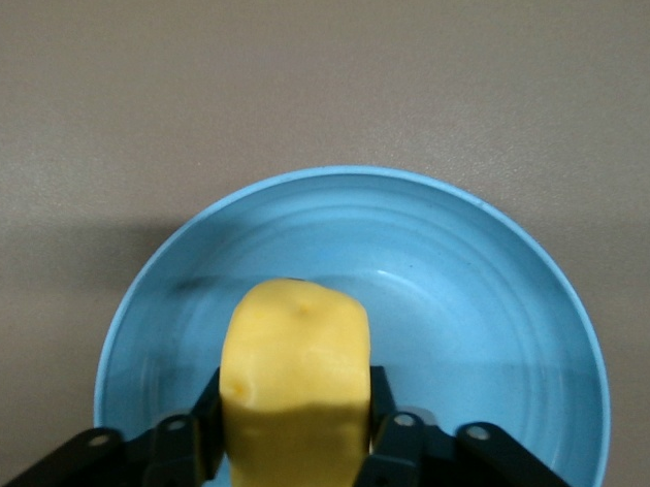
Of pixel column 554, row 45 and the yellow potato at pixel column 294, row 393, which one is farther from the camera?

pixel column 554, row 45

